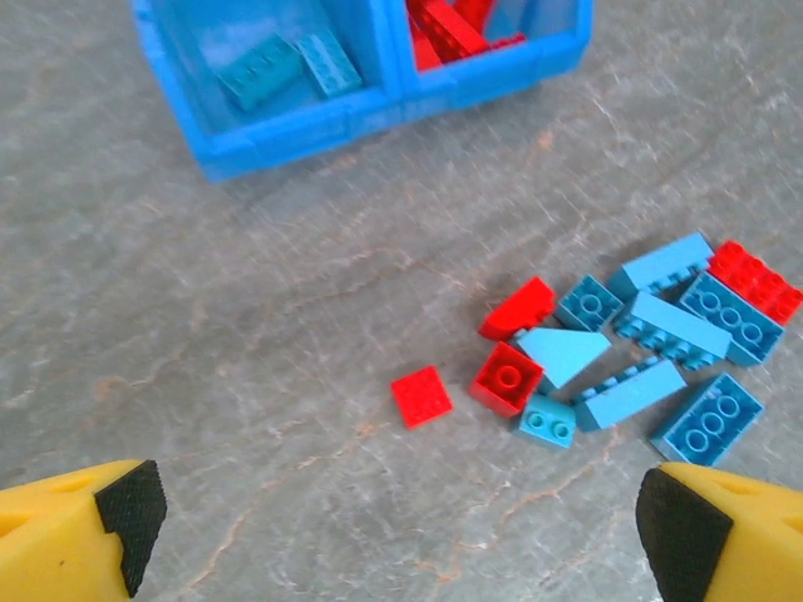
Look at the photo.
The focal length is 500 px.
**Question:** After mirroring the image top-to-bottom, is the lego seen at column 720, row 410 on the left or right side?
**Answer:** Right.

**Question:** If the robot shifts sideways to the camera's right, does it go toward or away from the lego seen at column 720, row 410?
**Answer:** Toward.

